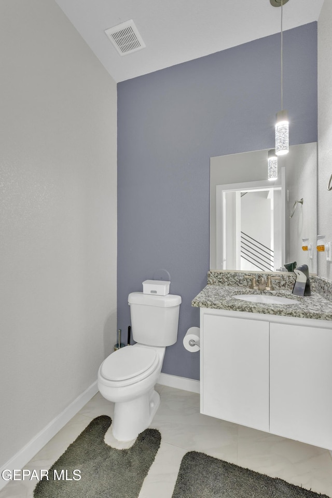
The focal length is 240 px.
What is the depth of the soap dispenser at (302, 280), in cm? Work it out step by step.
Edge pixels: (303, 264), (303, 296)
True size ≈ 19.9 cm
Apparent size = 296 - 264 = 32 px
Depth = focal length × true size / apparent size = 240 × 19.9 / 32 = 149.2 cm
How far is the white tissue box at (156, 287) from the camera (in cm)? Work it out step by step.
Edge pixels: (142, 287), (169, 288)
True size ≈ 22.0 cm
Apparent size = √((169 - 142)² + (288 - 287)²) = 27 px
Depth = focal length × true size / apparent size = 240 × 22.0 / 27 = 195.6 cm
